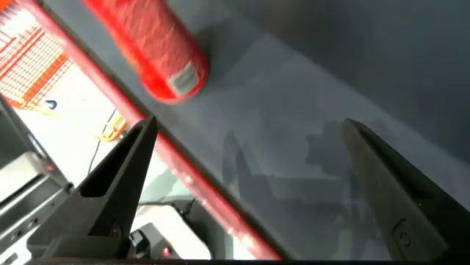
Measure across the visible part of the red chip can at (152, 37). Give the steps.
Real span ≈ 4.9 cm
Endpoints: (125, 57), (178, 19)
Apparent span = √((178 - 125)² + (57 - 19)²) = 65 px
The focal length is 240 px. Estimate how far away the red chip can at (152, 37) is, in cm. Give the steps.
Distance = focal length × real span / apparent span = 240 × 4.9 / 65 = 18.1 cm
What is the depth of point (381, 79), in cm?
22.7
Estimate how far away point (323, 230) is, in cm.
19.4
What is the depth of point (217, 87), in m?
0.249
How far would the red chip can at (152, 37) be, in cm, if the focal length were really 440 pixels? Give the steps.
Distance = focal length × real span / apparent span = 440 × 4.9 / 65 = 33.2 cm
